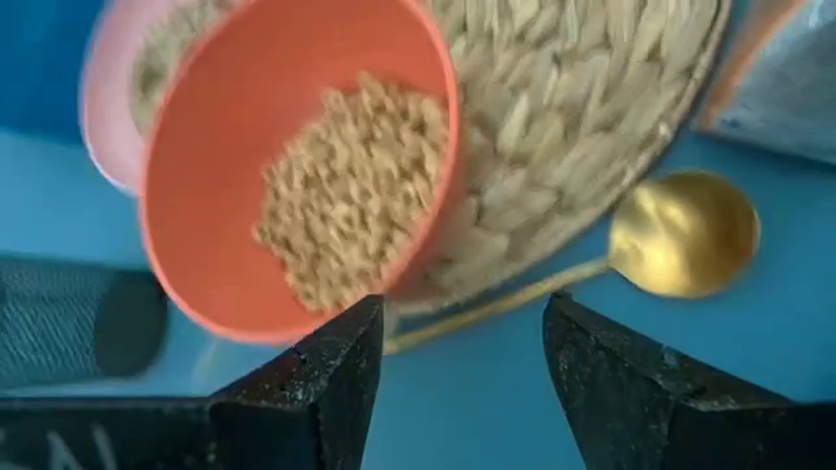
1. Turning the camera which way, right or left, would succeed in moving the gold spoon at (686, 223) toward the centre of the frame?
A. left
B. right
B
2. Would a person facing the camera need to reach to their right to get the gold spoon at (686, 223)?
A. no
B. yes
A
